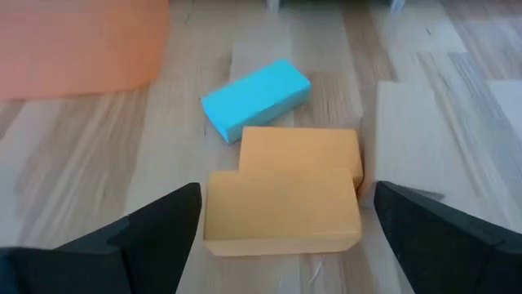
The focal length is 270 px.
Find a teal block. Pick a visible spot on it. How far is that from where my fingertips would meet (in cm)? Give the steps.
Where the fingertips would meet: at (289, 194), depth ≈ 10.9 cm
Teal block: at (254, 96), depth ≈ 15.8 cm
Forward = object depth − fingertip depth = 15.8 − 10.9 = 4.9 cm
Right of the fingertips ≈ -1.6 cm
Down from the fingertips ≈ -4.9 cm
Total distance = √(forward² + right² + down²) = √(4.9² + (-1.6)² + (-4.9)²) = 7.1 cm
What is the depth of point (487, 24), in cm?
20.9
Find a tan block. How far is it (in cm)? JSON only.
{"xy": [408, 134], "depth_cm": 12.4}
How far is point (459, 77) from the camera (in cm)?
17.9
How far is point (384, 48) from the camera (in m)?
0.197
